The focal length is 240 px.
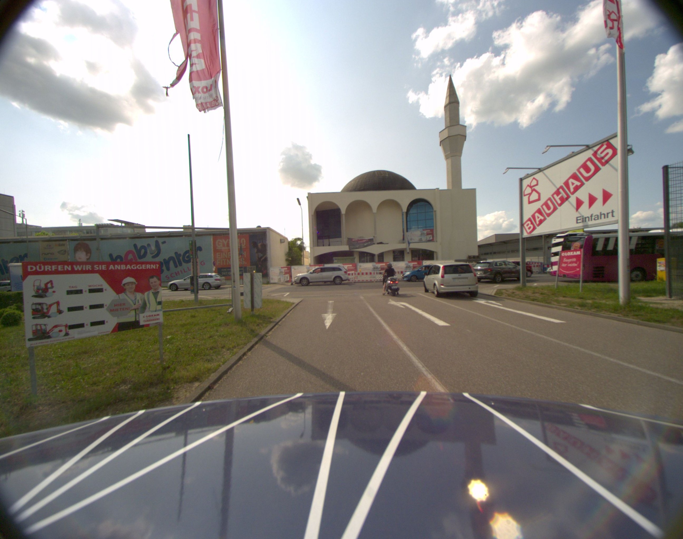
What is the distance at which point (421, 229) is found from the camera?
3400 cm

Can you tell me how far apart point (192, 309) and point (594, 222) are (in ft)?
51.4

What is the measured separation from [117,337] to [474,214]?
37868 millimetres

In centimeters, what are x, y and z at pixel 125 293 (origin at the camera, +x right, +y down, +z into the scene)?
(-315, 31, 347)

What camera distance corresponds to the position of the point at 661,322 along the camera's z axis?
5.68 meters

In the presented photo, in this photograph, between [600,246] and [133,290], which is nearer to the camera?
[133,290]

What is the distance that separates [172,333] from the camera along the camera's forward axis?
6010 mm

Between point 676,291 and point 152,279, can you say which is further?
point 676,291

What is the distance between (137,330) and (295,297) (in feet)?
37.2

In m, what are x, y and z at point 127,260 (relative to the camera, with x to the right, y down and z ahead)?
(-29.07, -1.62, 32.32)

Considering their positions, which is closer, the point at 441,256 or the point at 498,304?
the point at 498,304

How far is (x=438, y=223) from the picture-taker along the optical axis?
32.5 m

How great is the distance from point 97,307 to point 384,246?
3116 centimetres

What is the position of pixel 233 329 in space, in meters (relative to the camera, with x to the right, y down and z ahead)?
(-2.79, 1.45, 6.11)

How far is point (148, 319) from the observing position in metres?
3.66

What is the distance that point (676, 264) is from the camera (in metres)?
7.18

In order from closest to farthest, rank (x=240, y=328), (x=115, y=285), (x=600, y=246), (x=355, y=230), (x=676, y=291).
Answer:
1. (x=115, y=285)
2. (x=240, y=328)
3. (x=676, y=291)
4. (x=600, y=246)
5. (x=355, y=230)

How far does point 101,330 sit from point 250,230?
102 ft

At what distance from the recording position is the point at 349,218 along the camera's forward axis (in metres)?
37.4

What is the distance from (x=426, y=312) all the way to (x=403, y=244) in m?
25.6

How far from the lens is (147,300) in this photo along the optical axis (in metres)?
3.63

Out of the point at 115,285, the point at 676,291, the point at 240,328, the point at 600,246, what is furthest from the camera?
the point at 600,246

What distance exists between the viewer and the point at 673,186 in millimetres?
7160
